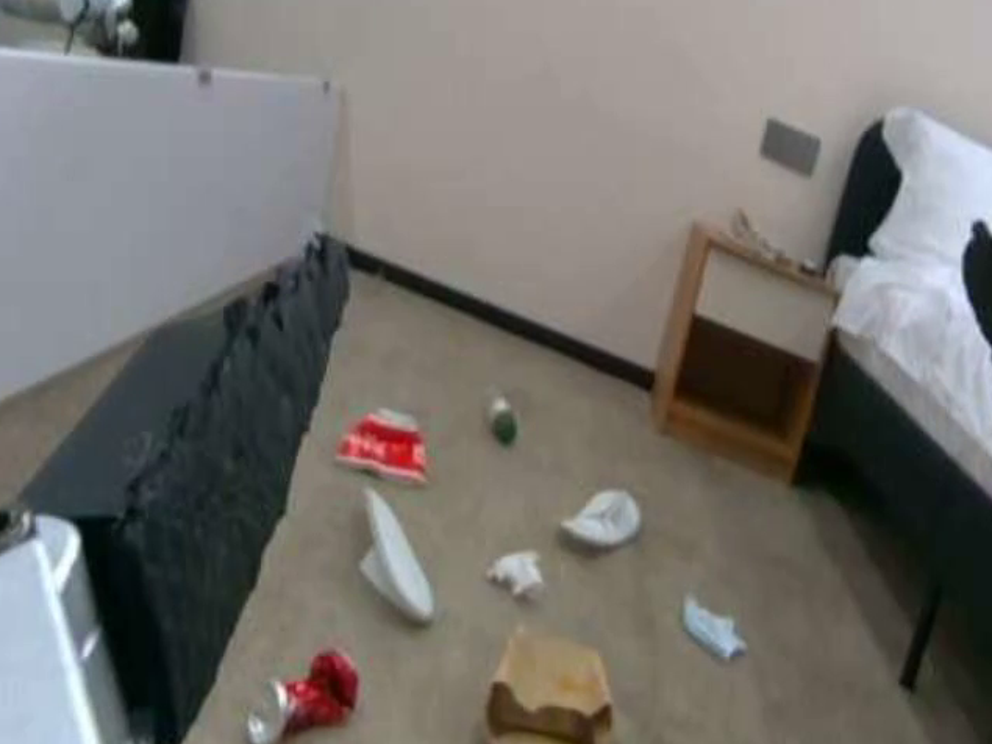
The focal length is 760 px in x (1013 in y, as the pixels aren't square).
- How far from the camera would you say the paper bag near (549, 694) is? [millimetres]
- roughly 942 millimetres
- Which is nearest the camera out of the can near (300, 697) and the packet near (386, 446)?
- the can
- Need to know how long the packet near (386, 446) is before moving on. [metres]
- roughly 0.148 metres
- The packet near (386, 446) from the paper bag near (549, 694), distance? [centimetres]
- roughly 57.9 centimetres
